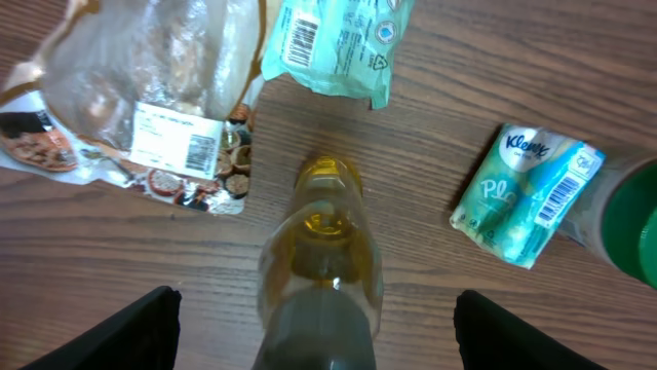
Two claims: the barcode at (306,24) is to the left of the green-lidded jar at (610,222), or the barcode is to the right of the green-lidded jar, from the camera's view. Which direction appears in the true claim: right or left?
Left
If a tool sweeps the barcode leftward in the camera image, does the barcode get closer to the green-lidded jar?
No
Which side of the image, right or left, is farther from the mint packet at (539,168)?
Left
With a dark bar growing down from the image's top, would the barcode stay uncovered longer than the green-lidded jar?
No
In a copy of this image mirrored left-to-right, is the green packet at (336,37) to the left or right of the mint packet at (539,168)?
Right
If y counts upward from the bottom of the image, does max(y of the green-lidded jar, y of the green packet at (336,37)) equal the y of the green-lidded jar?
No
